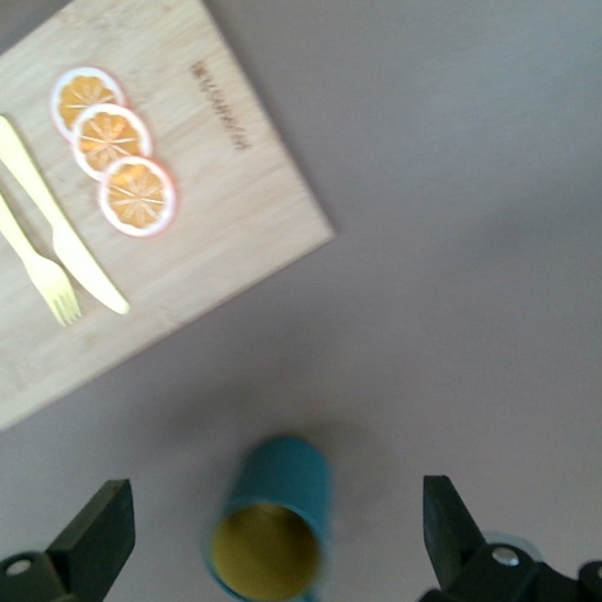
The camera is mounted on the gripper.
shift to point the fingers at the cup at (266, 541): Left by 0.8 inches, down by 5.5 inches
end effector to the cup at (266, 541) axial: 7.5 inches
